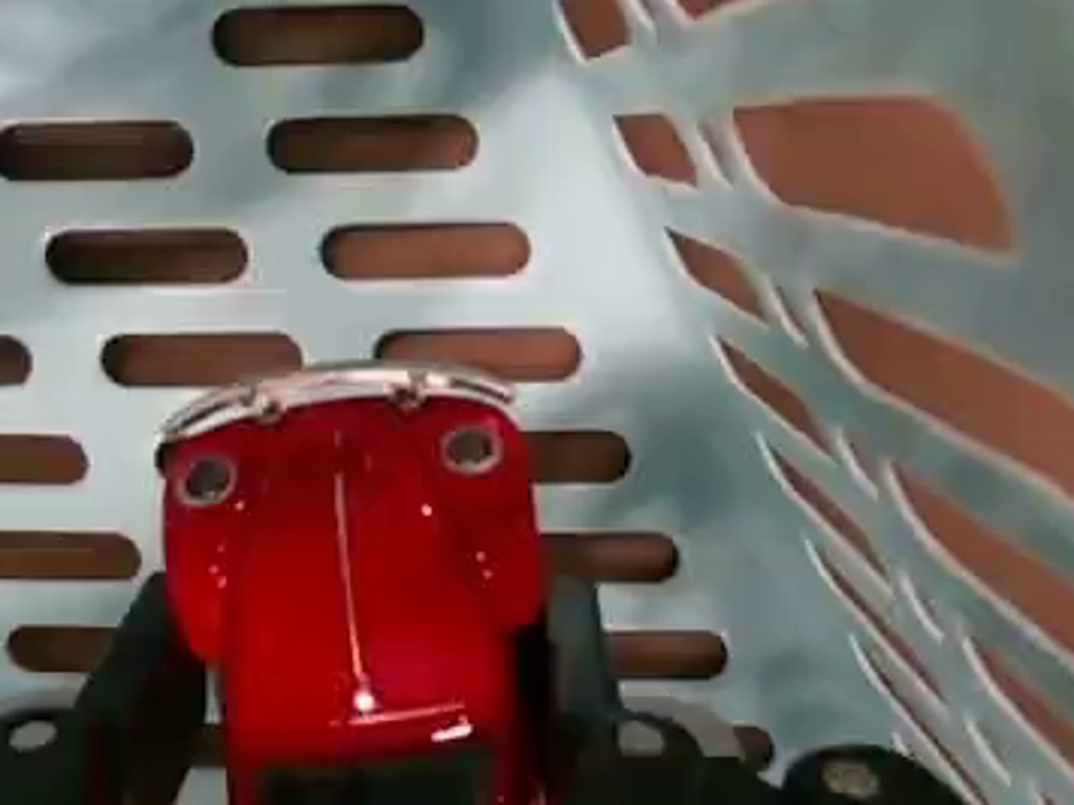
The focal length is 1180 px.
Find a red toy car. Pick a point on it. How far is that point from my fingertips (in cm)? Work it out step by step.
Where the fingertips would meet: pixel (374, 634), depth ≈ 15.6 cm
Red toy car: pixel (354, 568), depth ≈ 12.6 cm
Forward = object depth − fingertip depth = 12.6 − 15.6 = -3.0 cm
Right of the fingertips ≈ -0.1 cm
Down from the fingertips ≈ -1.7 cm
Straight-line distance = √(forward² + right² + down²) = √((-3.0)² + (-0.1)² + (-1.7)²) = 3.4 cm
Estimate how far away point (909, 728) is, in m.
0.202
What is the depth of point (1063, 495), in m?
0.109
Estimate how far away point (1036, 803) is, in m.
0.158
